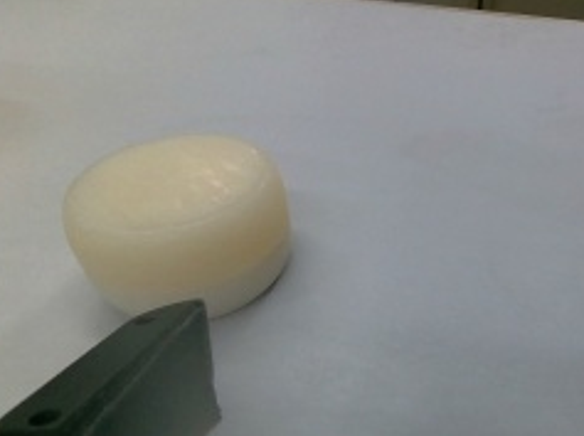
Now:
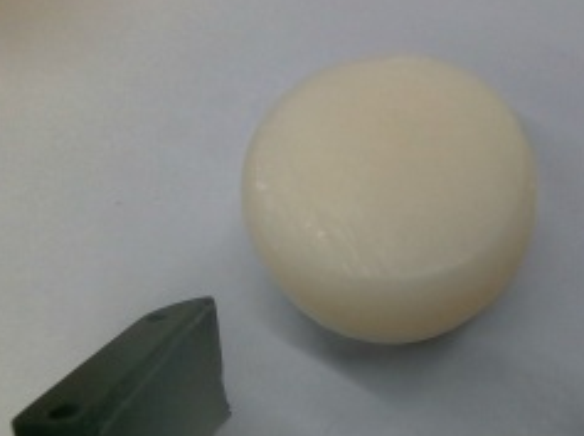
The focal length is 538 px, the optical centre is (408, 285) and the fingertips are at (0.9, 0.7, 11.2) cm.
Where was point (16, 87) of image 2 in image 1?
out of view
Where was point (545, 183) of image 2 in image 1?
[306, 215]
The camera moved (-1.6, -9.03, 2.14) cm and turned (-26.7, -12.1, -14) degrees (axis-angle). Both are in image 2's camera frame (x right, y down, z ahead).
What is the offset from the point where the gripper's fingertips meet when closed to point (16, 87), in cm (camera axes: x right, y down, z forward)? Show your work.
Match in image 1: out of view, so can't triangulate
Depth ≈ 17.1 cm
Right of the camera ≈ -12.6 cm
Down from the camera ≈ -6.4 cm
Offset = (right, down, depth) - fingertips = (-12.6, -6.4, 17.1) - (0.9, 0.7, 11.2) = (-13.5, -7.1, 5.9) cm
Between the fingers? no
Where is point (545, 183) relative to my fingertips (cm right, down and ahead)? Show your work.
Match in image 1: (306, 215)
Lens distortion: small
With the camera's turn undone = (306, 215) rotated by (26.7, 12.1, 14) degrees = (472, -88)
Shift in y = -88 - 183 = -271 px
Pixels from centre = -88 - 285 = -373 px
Depth = (focal length × move down - pixels from centre × move ahead) / shift = (538 × (-9.03) - (-373) × 2.14) / (-271) = (-4858.14 - (-798.22)) / (-271) = -4059.92 / (-271) = 15.0 cm
Right of the camera = (x - centre x) × depth / focal length = (545 - 408) × 15.0 / 538 = 3.8 cm
Down from the camera = (y - centre y) × depth / focal length = (183 - 285) × 15.0 / 538 = -2.8 cm
Offset = (right, down, depth) - fingertips = (3.8, -2.8, 15.0) - (0.9, 0.7, 11.2) = (2.9, -3.5, 3.8) cm
Between the fingers? no
